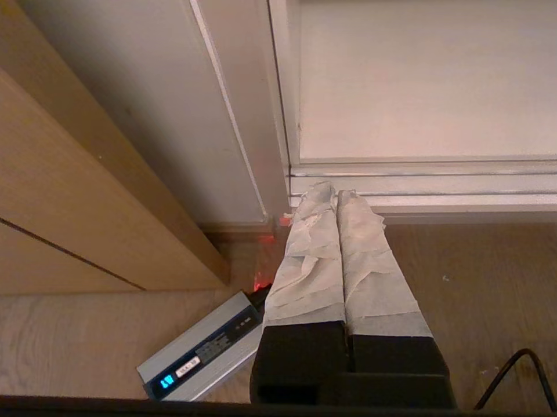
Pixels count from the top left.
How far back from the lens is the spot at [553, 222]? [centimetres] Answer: 69.5 cm
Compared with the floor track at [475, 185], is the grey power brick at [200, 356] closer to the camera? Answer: yes
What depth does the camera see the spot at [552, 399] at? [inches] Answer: 21.8 in
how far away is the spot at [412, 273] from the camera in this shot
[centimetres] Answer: 66.4 cm
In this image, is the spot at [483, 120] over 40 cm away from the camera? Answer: yes
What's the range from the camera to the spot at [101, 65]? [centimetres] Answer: 37.2 cm
